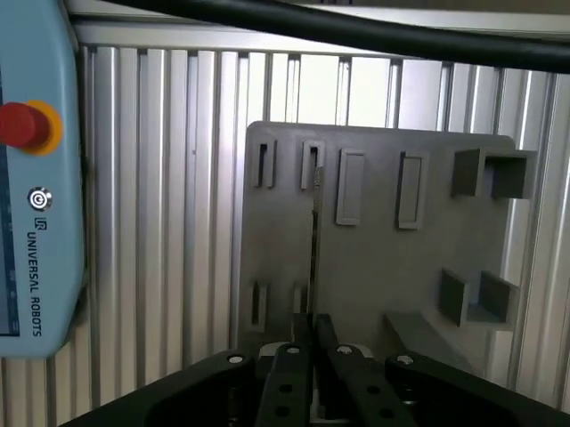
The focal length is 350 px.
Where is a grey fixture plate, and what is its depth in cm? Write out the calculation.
Position in the image: (394, 226)
Edges: (241, 233), (502, 246)
Apparent span = sqrt((502 - 241)^2 + (246 - 233)^2) = 261 px
Actual span: about 20.7 cm
Depth = focal length * actual span / apparent span = 350 * 20.7 / 261 = 27.8 cm
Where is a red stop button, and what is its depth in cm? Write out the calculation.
Position in the image: (24, 126)
Edges: (25, 104), (25, 148)
Apparent span = 148 - 104 = 44 px
Actual span: about 2.8 cm
Depth = focal length * actual span / apparent span = 350 * 2.8 / 44 = 22.3 cm
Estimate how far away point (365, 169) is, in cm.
27.1
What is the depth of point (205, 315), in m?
0.29
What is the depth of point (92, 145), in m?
0.28
